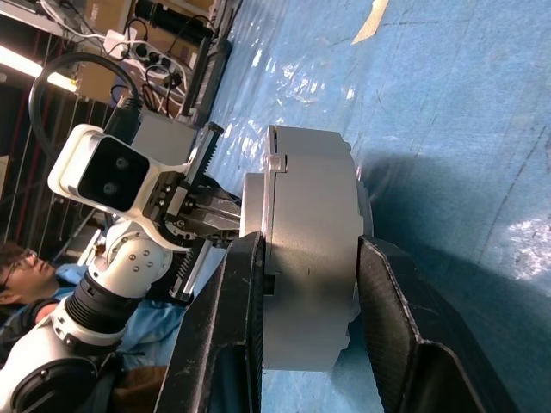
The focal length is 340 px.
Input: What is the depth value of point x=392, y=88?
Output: 152 mm or so.
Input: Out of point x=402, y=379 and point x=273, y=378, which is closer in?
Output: Point x=402, y=379 is the nearer one.
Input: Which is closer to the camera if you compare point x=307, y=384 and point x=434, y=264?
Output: Point x=434, y=264, it seems.
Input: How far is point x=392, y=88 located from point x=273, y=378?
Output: The distance is about 155 mm.
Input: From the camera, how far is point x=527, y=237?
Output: It's roughly 86 mm from the lens.
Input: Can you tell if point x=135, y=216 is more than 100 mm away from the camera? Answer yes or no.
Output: Yes
